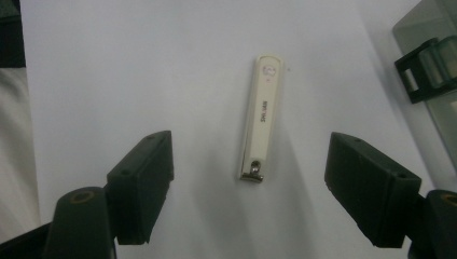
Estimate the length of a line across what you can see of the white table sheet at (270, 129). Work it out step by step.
Real size ≈ 21.9 cm
Edges: (33, 129), (434, 129)
Apparent size = 434 - 33 = 401 px
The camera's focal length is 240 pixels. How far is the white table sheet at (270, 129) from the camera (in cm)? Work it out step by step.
Distance = focal length * real size / apparent size = 240 * 21.9 / 401 = 13.1 cm
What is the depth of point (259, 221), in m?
0.12
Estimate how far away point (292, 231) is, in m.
0.12
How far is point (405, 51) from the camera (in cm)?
13.7
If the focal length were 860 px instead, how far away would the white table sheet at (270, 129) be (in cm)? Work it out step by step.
Distance = focal length * real size / apparent size = 860 * 21.9 / 401 = 47.0 cm
